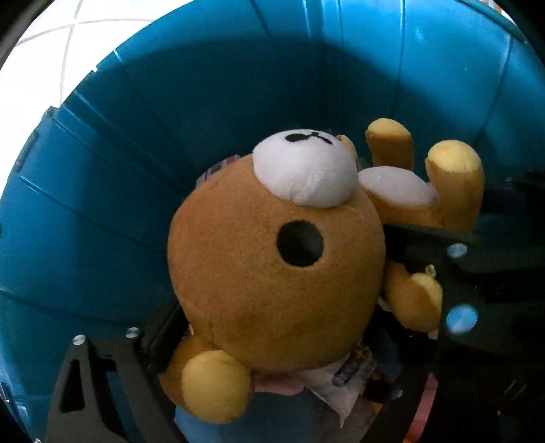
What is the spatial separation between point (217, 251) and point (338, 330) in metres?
0.053

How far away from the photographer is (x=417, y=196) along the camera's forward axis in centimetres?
8.3

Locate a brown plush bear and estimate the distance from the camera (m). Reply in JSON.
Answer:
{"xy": [273, 259], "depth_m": 0.066}

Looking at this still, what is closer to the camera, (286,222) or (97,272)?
(286,222)

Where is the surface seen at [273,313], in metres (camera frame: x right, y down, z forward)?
(0.000, 0.030, 0.065)

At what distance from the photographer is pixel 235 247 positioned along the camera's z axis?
0.227 ft

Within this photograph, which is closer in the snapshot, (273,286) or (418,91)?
(273,286)

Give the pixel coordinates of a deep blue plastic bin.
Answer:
[101, 176]

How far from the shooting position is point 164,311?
8.1cm

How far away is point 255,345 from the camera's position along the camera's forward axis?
0.220 ft

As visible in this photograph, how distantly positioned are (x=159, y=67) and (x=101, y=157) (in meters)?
0.132

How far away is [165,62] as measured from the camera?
0.179 metres

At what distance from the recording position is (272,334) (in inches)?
2.60

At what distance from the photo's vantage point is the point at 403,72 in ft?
0.471

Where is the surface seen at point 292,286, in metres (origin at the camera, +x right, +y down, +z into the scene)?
(0.006, 0.021, 0.065)

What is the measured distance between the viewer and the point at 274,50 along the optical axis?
21.5 cm

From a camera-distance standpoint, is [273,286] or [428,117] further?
[428,117]
